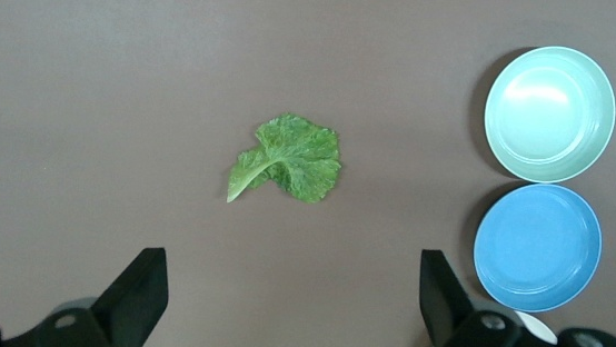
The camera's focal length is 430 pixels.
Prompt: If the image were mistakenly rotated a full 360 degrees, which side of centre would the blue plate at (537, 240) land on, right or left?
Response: right

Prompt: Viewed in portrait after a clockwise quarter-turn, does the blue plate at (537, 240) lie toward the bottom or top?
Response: bottom

